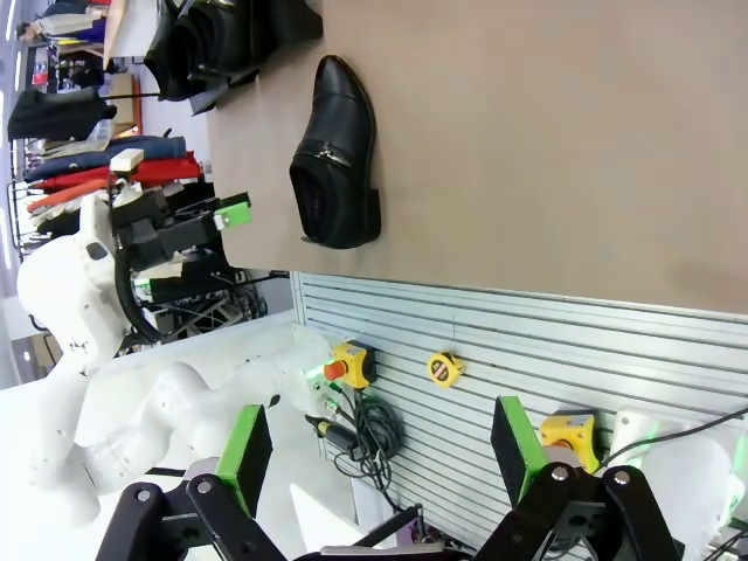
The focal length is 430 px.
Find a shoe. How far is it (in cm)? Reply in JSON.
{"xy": [340, 158], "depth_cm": 51.7}
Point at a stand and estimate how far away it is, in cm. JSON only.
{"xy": [222, 92], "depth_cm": 73.9}
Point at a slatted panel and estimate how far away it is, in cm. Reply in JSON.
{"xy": [526, 339], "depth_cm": 60.1}
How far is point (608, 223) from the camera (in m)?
0.35
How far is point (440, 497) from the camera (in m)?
0.82
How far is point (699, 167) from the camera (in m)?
0.27
